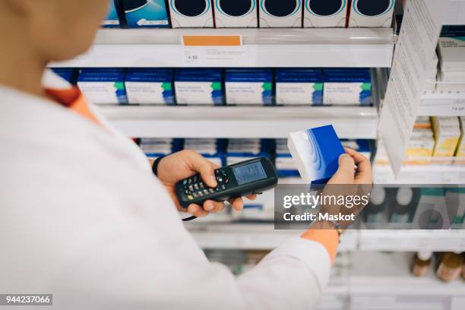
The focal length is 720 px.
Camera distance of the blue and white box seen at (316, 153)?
47.3 inches
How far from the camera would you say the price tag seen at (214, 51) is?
46.3 inches
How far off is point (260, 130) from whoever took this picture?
51.6 inches
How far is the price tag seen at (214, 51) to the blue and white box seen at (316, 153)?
9.4 inches
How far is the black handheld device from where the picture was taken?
47.6 inches
